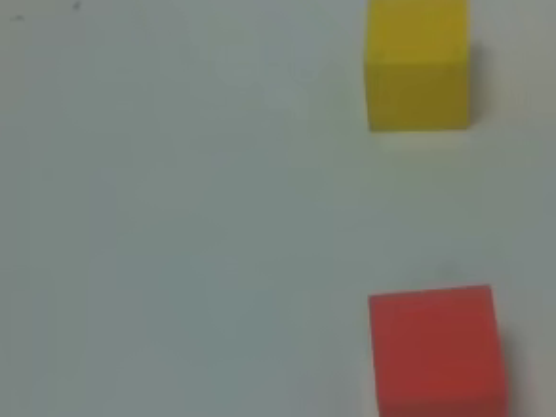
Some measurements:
Question: the depth at the red block at (x=438, y=366)?
a: 203 millimetres b: 366 millimetres
Answer: b

Question: How far from the camera would you say the point at (x=404, y=202) is?
a: 461 millimetres b: 1001 millimetres c: 680 millimetres
Answer: a

Question: how far away is the point at (x=61, y=322) from the camera in this shot
a: 234 millimetres b: 440 millimetres c: 66 millimetres d: 124 millimetres
Answer: b

Question: From where this photo was taken, how far away is the point at (x=71, y=191)?
a: 484 millimetres b: 237 millimetres c: 2019 millimetres d: 988 millimetres
Answer: a

Question: What's the z-distance of the point at (x=555, y=58) from the camera?
a: 243 millimetres b: 505 millimetres
Answer: b

